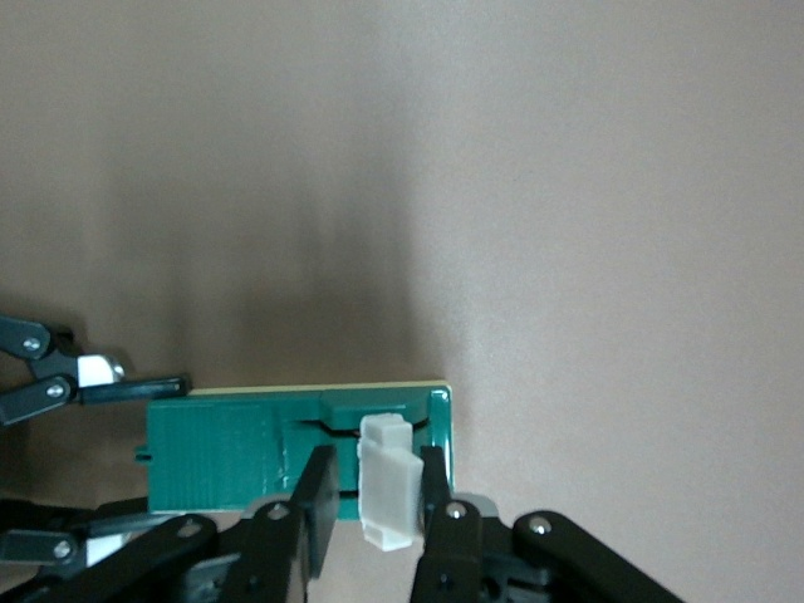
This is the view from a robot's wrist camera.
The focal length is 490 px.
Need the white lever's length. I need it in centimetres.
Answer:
4.0 cm.
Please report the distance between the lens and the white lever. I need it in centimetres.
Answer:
14.4 cm.
